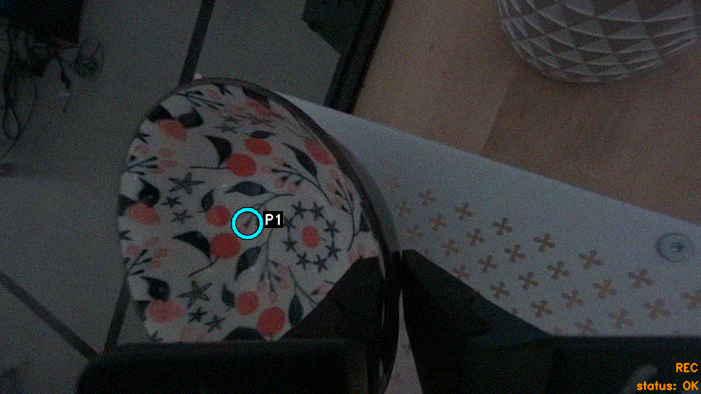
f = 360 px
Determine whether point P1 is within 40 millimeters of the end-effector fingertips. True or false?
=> false
